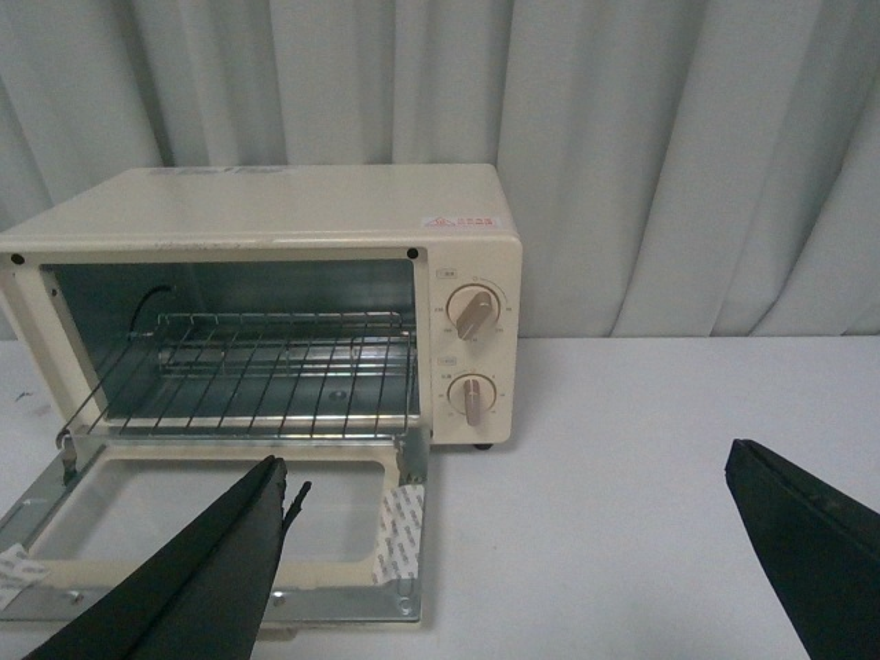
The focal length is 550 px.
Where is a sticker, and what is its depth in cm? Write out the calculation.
Pixel: (395, 563)
Edge pixels: (380, 532), (420, 536)
Apparent size = sqrt((420 - 380)^2 + (536 - 532)^2) = 40 px
Physical size ≈ 2.7 cm
Distance = focal length * physical size / apparent size = 550 * 2.7 / 40 = 37.1 cm
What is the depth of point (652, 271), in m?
0.554
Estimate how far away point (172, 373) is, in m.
0.503
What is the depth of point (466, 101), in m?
0.480
